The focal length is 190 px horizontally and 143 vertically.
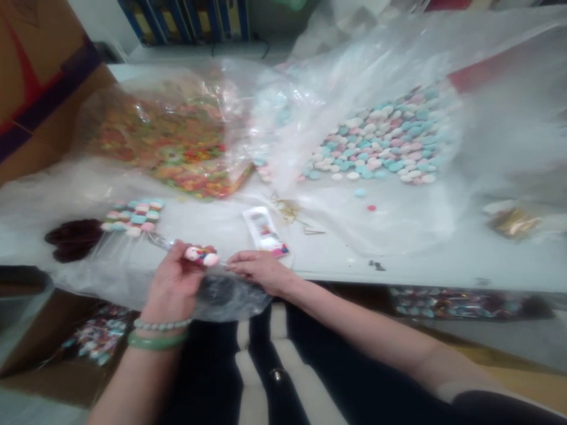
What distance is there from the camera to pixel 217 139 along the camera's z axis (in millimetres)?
523

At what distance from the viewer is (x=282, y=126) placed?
18.14 inches

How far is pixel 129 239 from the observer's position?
37.4cm

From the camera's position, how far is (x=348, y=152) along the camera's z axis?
54.4 centimetres

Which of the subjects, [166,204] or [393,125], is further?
[393,125]

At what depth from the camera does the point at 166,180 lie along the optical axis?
44.5cm

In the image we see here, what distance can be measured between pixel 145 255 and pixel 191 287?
0.642 ft

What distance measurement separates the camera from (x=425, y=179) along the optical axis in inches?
20.34

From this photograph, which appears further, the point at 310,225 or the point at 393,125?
the point at 393,125

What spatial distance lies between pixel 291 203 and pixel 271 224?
85 mm

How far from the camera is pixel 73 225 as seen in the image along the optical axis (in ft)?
1.203

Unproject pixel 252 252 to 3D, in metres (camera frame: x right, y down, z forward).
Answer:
(-0.052, 0.090, 0.312)

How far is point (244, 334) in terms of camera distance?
282mm

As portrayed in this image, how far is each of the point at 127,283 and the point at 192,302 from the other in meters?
0.142

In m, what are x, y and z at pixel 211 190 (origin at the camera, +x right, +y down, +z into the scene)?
(-0.177, -0.071, 0.442)

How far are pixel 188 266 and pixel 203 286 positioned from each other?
6.1 cm

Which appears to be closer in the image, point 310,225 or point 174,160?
point 310,225

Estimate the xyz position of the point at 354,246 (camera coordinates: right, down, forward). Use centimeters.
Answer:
(14.8, 9.5, 42.4)

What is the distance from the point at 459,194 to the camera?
1.585 feet

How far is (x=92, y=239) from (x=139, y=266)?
154mm

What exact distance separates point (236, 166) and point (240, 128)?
0.151 m
